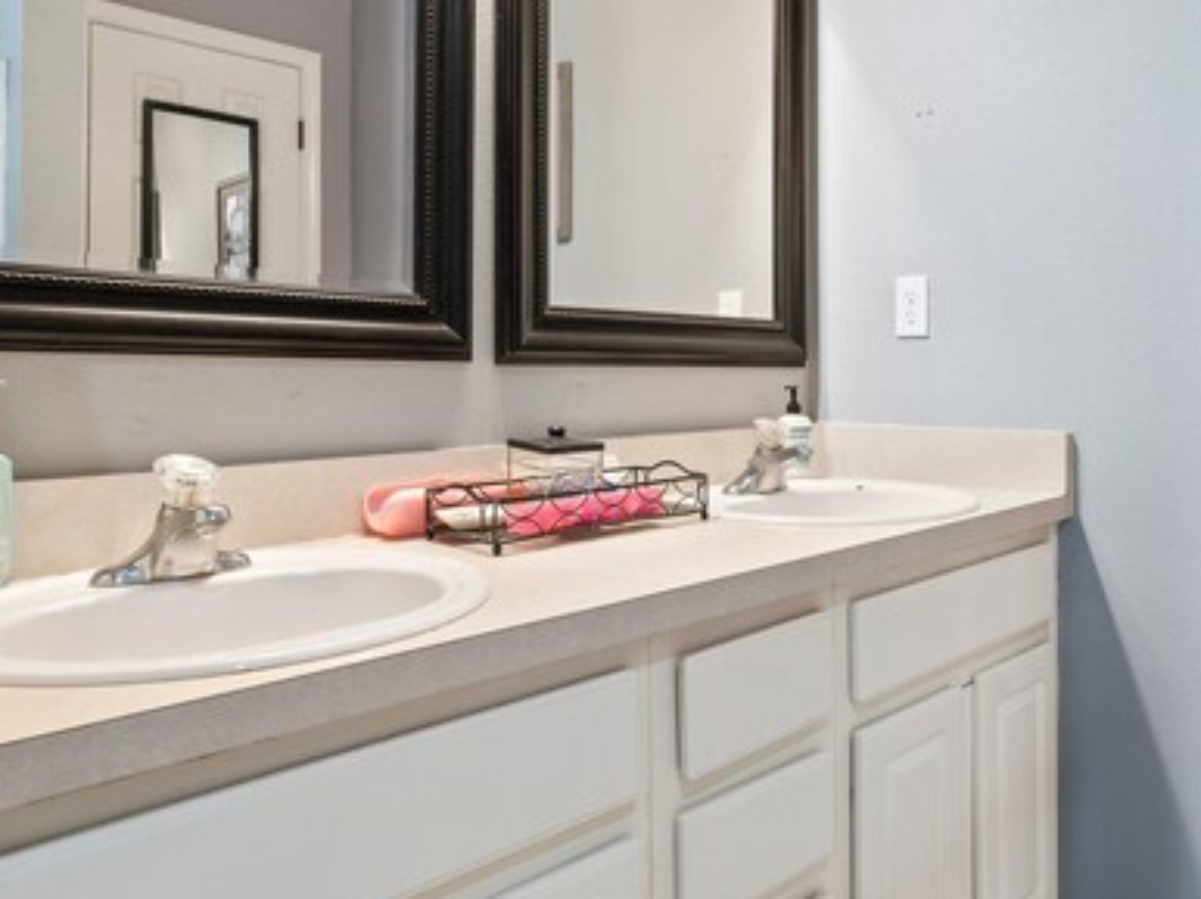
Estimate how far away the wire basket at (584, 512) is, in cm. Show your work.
Opposite edges: (424, 523), (710, 493)
Actual size ≈ 36.0 cm
Apparent size = √((710 - 424)² + (523 - 493)²) = 288 px
Focal length ≈ 990 px
Depth = focal length · actual size / apparent size = 990 · 36.0 / 288 = 123.8 cm
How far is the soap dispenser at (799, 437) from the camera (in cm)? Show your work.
Opposite edges: (789, 384), (806, 477)
Actual size ≈ 16.1 cm
Apparent size = √((806 - 789)² + (477 - 384)²) = 95 px
Depth = focal length · actual size / apparent size = 990 · 16.1 / 95 = 167.8 cm
